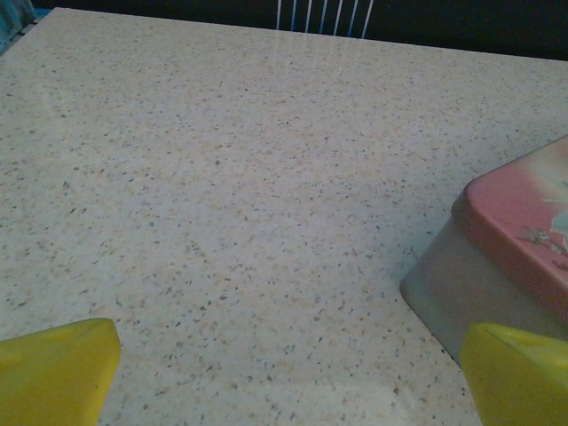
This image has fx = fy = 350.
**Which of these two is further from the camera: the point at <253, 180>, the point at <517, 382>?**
the point at <253, 180>

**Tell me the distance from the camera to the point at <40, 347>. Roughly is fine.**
7 cm

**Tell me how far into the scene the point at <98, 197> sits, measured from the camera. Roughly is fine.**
23 cm

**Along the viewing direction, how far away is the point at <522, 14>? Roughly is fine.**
42 cm

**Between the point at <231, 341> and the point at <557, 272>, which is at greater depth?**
the point at <231, 341>

